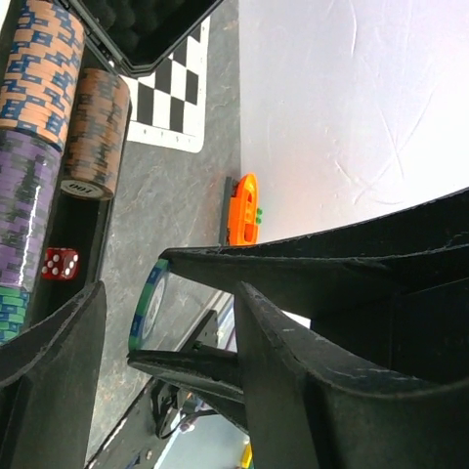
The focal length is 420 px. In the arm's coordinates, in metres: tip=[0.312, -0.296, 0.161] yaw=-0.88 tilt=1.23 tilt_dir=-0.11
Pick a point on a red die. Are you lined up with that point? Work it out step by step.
Red die: at (60, 268)
Where the gripper would land if lowered vertically: (169, 288)
Error right in the picture ≈ 0.058 m (as if seen from straight overhead; perspective puts the point's pixel left of the landing spot)
Error up in the picture ≈ -0.016 m (as if seen from straight overhead; perspective puts the point's pixel above the landing spot)
Picture right, in the arm's axes = (cos(yaw), sin(yaw)) = (cos(-0.88), sin(-0.88)) = (0.637, -0.771)
Picture up, in the arm's axes = (-sin(yaw), cos(yaw)) = (0.771, 0.637)
Move = error right * picture right + error up * picture up = 0.058 * (0.637, -0.771) + (-0.016) * (0.771, 0.637) = (0.025, -0.055) m
Target = tip + move = (0.312, -0.296) + (0.025, -0.055) = (0.337, -0.351) m
Distance to move = sqrt(0.025^2 + (-0.055)^2) = 0.060 m
Lined up (within 0.02 m)? 0.060 >= 0.02, so no
